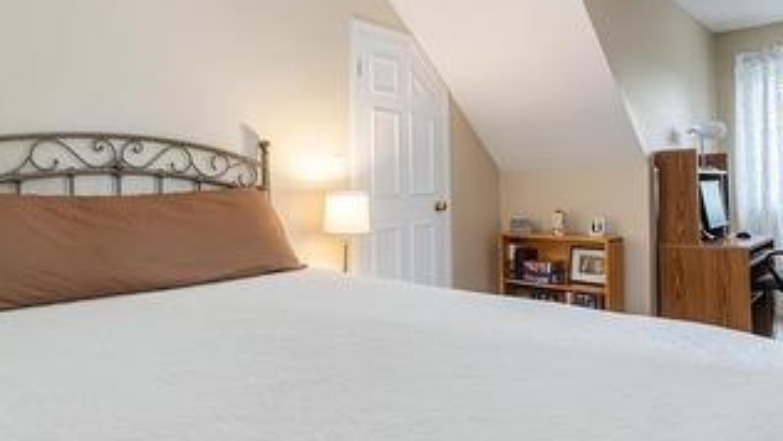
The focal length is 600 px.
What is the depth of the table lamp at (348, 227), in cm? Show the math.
Edges: (346, 190), (346, 273)
Physical span ~ 40.1 cm
Apparent span = 273 - 190 = 83 px
Depth = focal length * physical span / apparent span = 600 * 40.1 / 83 = 289.9 cm
